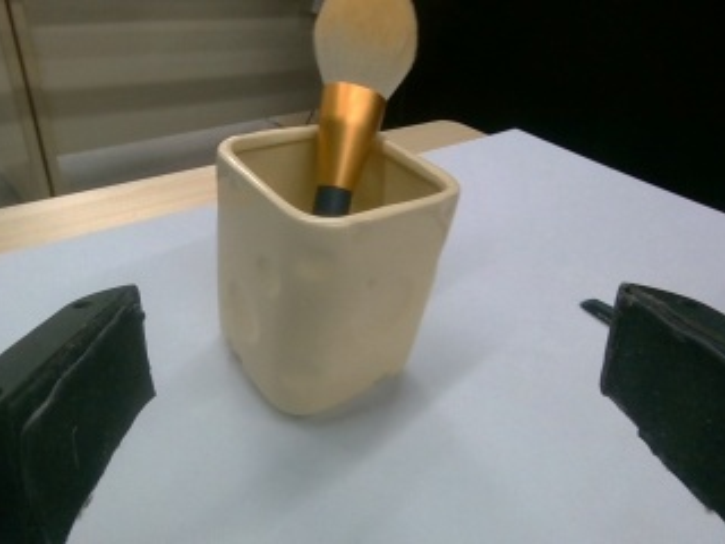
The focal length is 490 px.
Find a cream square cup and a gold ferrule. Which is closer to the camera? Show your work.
Cream square cup: pixel (325, 277), depth ≈ 17.4 cm
Gold ferrule: pixel (352, 103), depth ≈ 21.6 cm
Compare the depths: 17.4 < 21.6
Closer: cream square cup
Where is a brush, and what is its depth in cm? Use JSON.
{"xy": [365, 28], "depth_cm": 20.7}
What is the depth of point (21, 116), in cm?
119.6
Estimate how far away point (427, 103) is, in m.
1.337
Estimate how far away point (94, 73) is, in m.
1.265
